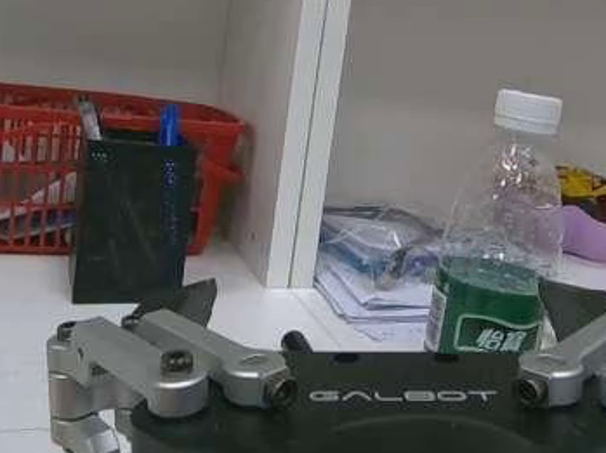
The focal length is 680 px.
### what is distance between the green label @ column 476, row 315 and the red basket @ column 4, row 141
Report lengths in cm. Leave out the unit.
35

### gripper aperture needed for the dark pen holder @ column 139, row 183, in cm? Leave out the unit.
7

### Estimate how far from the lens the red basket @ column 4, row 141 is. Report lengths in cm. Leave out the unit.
48

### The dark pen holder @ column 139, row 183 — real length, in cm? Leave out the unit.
11

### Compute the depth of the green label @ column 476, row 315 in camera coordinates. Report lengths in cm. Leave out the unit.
33

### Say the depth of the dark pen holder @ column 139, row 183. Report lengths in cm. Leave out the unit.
45

